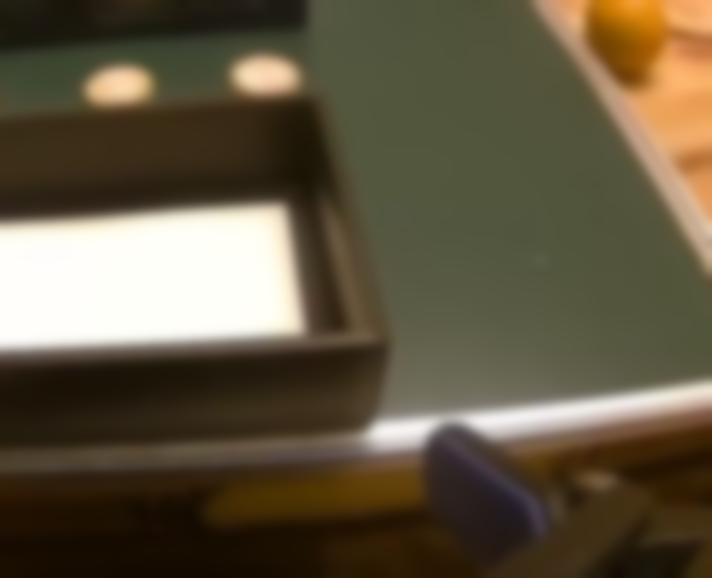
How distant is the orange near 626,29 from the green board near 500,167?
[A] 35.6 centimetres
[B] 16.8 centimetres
[B]

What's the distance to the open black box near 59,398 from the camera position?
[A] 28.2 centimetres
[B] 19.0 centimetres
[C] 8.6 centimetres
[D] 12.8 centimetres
[A]

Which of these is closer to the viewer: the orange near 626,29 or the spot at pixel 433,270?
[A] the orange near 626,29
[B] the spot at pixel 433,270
[B]

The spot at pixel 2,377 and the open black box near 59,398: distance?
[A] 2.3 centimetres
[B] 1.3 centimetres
[A]

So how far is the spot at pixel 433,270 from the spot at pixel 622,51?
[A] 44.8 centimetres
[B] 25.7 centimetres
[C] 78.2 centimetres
[B]

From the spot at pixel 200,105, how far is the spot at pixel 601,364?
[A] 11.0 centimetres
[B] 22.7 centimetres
[B]

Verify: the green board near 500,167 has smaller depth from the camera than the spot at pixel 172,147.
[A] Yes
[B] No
[B]

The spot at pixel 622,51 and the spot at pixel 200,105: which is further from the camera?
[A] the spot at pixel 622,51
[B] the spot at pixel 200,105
[A]

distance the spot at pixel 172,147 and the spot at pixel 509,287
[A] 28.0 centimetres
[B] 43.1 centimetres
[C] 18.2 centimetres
[C]

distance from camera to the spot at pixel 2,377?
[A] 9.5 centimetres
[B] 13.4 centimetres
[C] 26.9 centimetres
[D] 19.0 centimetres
[C]

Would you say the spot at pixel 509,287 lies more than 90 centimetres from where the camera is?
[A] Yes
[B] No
[B]

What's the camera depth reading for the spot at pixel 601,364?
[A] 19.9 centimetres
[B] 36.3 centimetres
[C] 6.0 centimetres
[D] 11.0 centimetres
[B]

